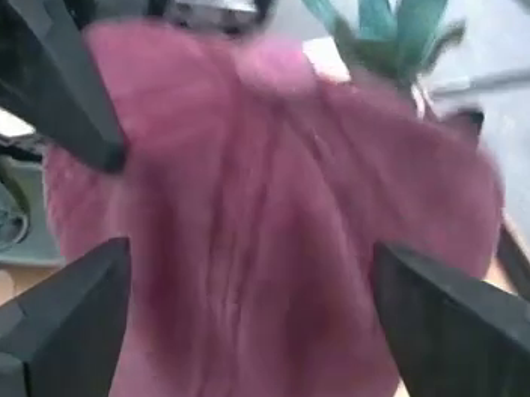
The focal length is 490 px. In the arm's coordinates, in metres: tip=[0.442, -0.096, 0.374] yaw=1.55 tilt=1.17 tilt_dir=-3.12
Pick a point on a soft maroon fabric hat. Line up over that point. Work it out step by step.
Soft maroon fabric hat: at (289, 167)
Where the gripper would land: (253, 306)
Offset right in the picture ~ 0.011 m
Offset up in the picture ~ 0.018 m
Picture right, in the arm's axes = (cos(yaw), sin(yaw)) = (cos(1.55), sin(1.55)) = (0.021, 1.000)
Picture up, in the arm's axes = (-sin(yaw), cos(yaw)) = (-1.000, 0.021)
Move = offset right * picture right + offset up * picture up = 0.011 * (0.021, 1.000) + 0.018 * (-1.000, 0.021) = (-0.018, 0.011) m
Goal = tip + move = (0.442, -0.096) + (-0.018, 0.011) = (0.424, -0.085) m
Distance to move = sqrt((-0.018)**2 + 0.011**2) = 0.021 m
Lined up before moving (within 0.02 m)? 0.021 >= 0.02, so no
